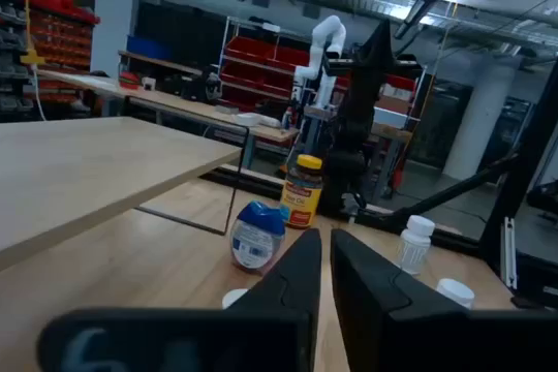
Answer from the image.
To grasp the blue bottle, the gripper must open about 6.8 cm.
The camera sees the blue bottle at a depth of 43.7 cm.
